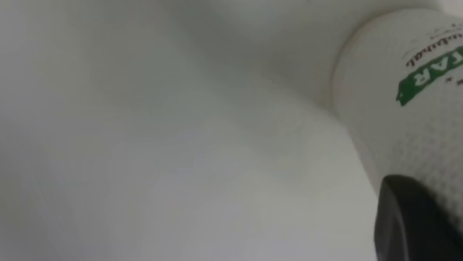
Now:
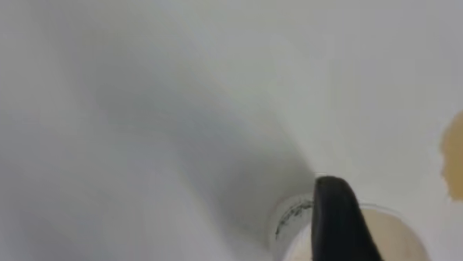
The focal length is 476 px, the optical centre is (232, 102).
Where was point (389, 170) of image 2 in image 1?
out of view
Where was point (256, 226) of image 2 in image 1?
[283, 56]
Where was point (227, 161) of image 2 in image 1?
out of view
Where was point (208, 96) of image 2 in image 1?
out of view
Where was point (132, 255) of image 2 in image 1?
[60, 94]
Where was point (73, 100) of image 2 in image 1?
out of view
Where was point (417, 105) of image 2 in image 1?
out of view
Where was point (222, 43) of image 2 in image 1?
out of view
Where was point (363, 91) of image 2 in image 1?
out of view
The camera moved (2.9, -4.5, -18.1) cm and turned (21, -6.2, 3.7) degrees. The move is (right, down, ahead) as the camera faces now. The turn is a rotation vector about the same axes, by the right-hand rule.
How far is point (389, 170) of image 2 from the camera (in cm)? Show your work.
Same point in image 1: out of view, so can't triangulate
Estimated depth ≈ 39.9 cm
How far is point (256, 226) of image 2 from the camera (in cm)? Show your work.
Same point in image 1: (283, 56)
Lens distortion: small
Corrected for the turn = (283, 56) rotated by (-21, 6.2, -3.7) degrees = (342, 229)
Shift in x = 342 - 256 = 86 px
Pixels from centre = 342 - 232 = 110 px
Depth = (focal length · move right - pixels from centre · move ahead) / shift = (476 · 2.9 - 110 · (-18.1)) / 86 = (1380.4 - (-1991)) / 86 = 3371.4 / 86 = 39.2 cm
